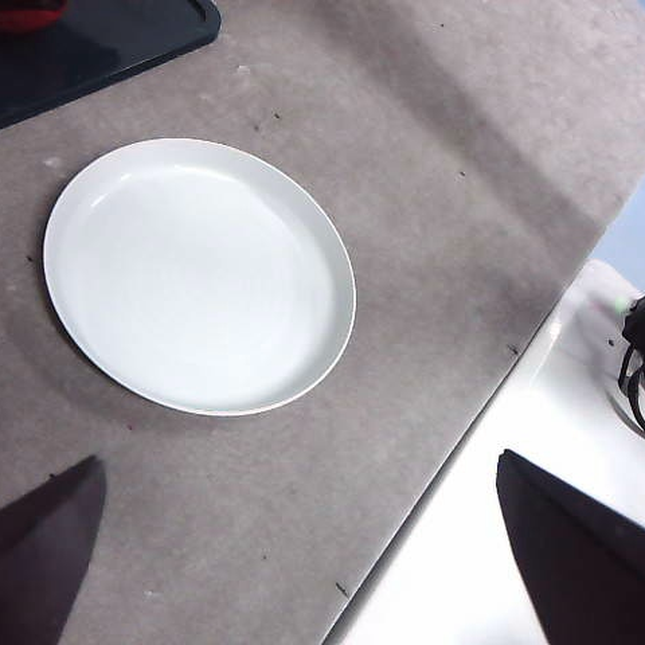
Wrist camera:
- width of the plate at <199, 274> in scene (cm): 19
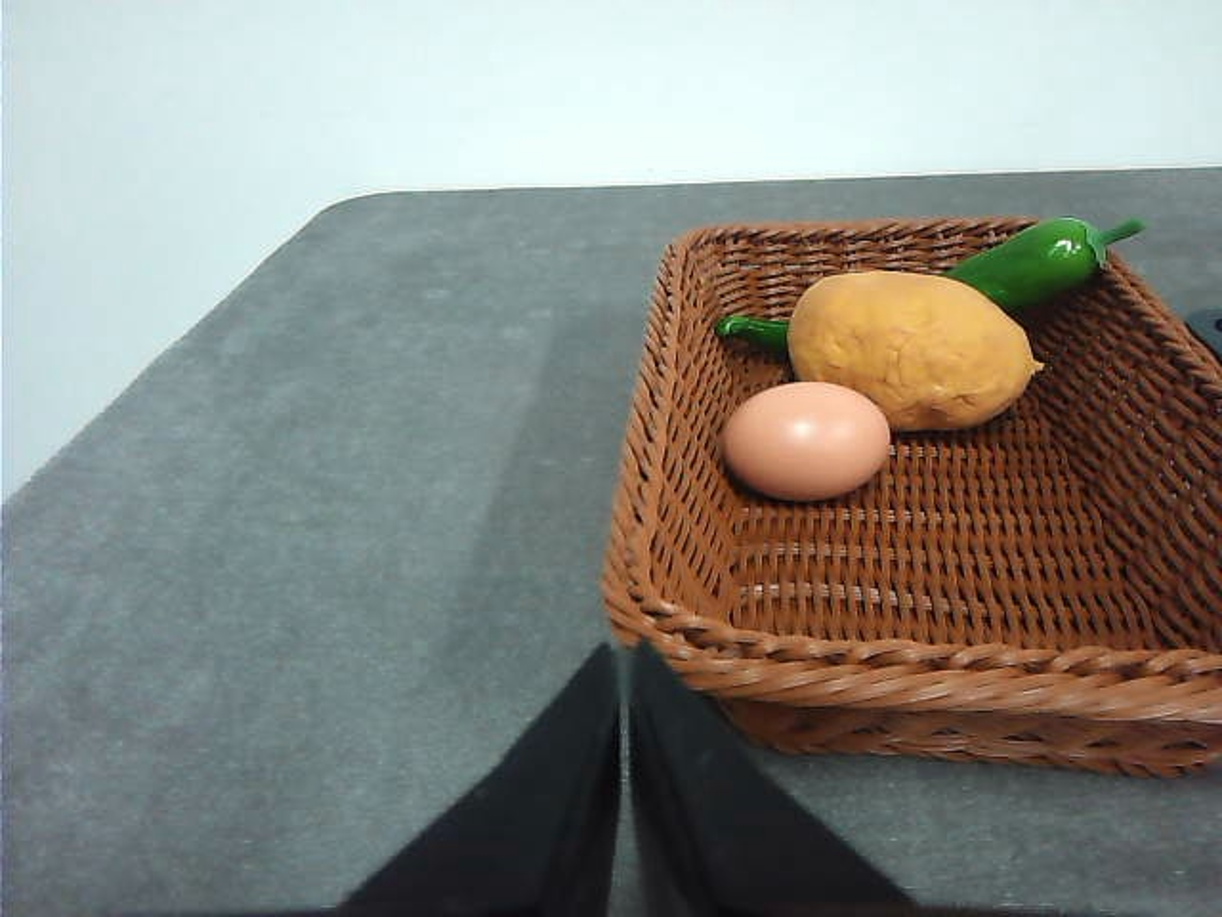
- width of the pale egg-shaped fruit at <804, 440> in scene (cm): 6
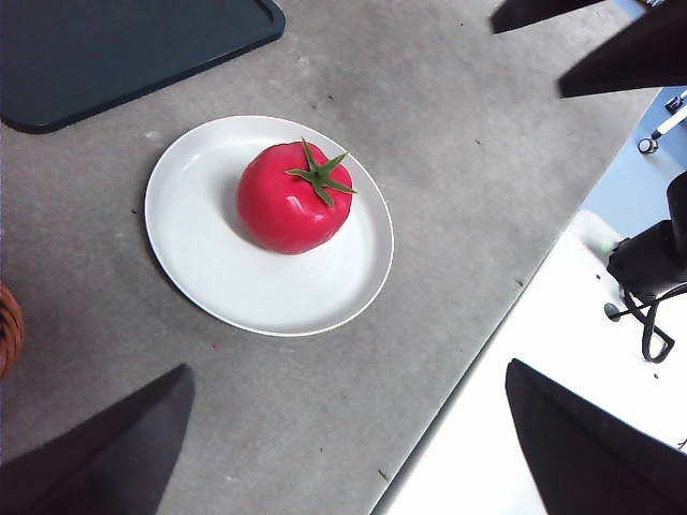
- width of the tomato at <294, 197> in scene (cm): 8
